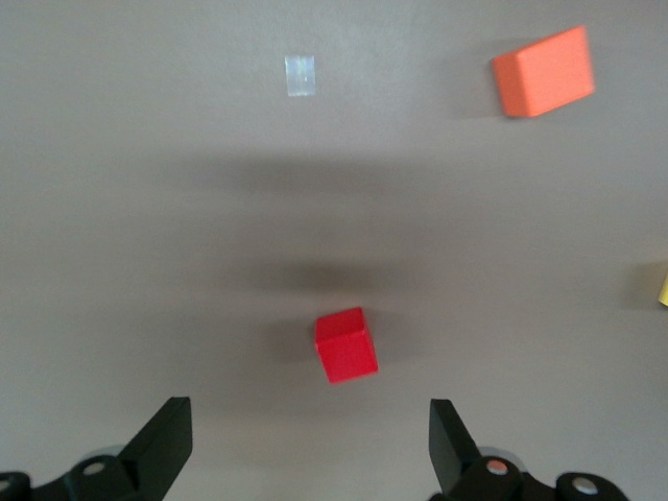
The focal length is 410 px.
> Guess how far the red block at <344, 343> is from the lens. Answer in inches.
roughly 14.8 inches
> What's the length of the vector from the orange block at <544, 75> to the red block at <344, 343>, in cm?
roughly 27.2 centimeters
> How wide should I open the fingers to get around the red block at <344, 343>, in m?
roughly 0.051 meters
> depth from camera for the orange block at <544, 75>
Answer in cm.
roughly 29.8 centimeters
